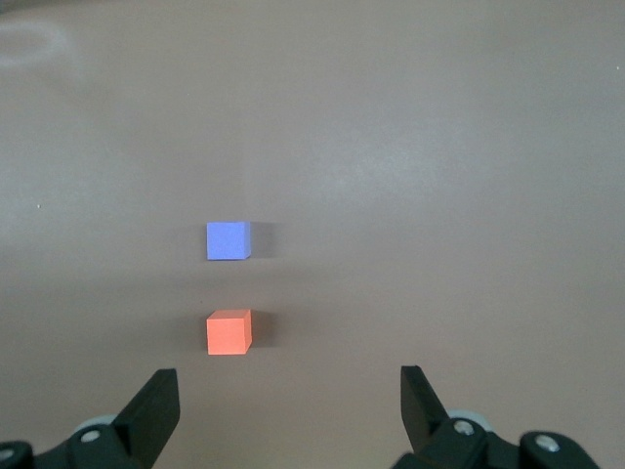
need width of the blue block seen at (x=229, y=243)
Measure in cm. 6.8
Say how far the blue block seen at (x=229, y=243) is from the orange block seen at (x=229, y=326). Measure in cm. 13.7
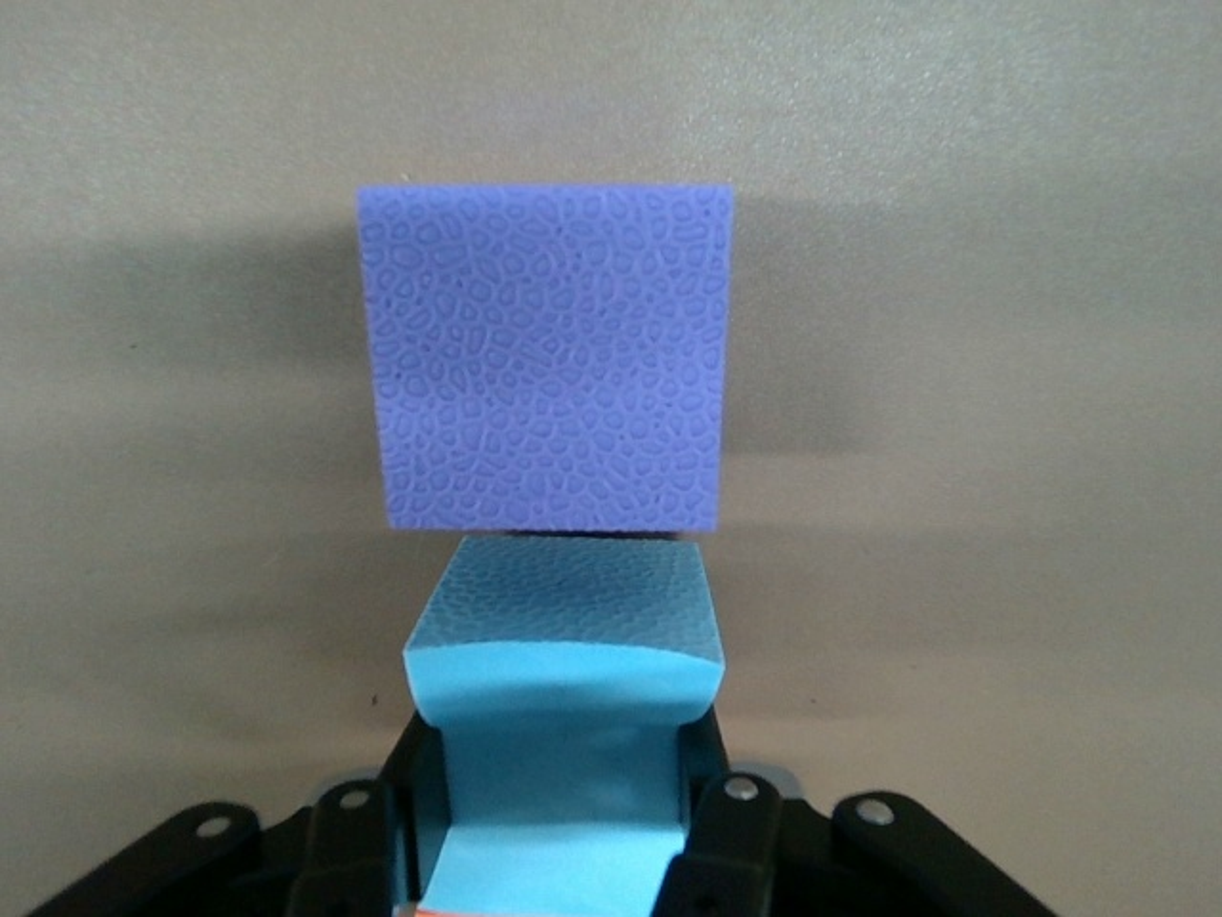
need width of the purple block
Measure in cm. 5.6
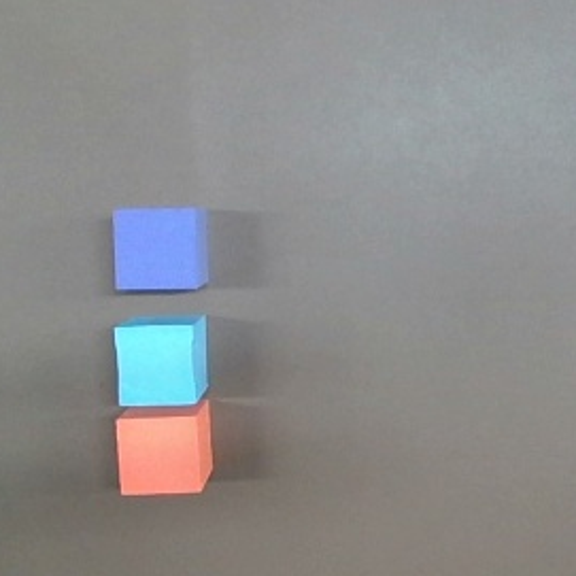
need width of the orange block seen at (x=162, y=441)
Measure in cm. 7.0
